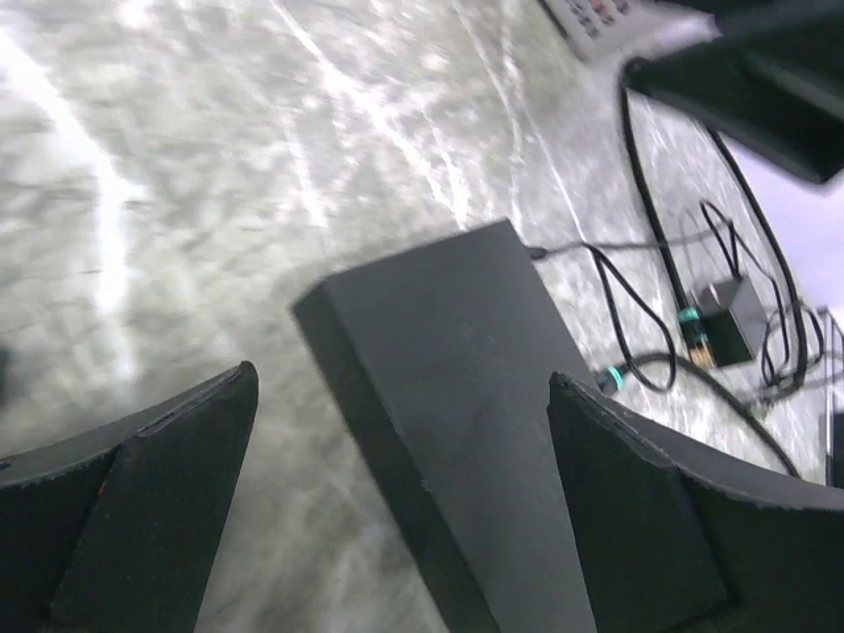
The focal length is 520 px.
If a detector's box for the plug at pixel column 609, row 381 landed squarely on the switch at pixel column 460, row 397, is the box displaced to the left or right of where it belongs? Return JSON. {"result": "left"}
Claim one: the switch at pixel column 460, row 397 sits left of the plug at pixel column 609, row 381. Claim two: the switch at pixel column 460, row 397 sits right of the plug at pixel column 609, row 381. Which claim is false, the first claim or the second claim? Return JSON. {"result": "the second claim"}
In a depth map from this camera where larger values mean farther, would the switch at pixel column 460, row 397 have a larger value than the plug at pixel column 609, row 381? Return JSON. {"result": "no"}
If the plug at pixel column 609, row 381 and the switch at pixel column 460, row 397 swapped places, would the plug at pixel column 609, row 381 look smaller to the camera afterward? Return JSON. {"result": "no"}
